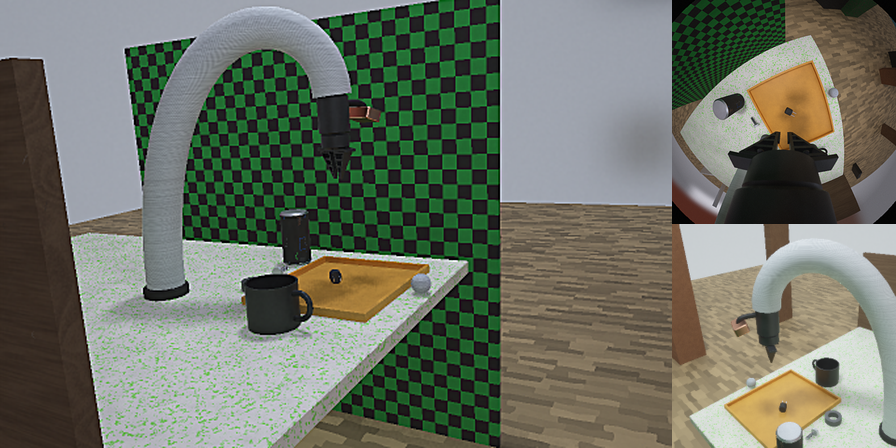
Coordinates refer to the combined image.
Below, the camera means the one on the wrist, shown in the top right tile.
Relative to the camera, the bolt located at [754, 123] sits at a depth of 33.7 cm.
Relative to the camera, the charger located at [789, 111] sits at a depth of 30.6 cm.
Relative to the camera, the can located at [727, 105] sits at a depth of 21.3 cm.
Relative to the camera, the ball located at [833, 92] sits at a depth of 27.4 cm.
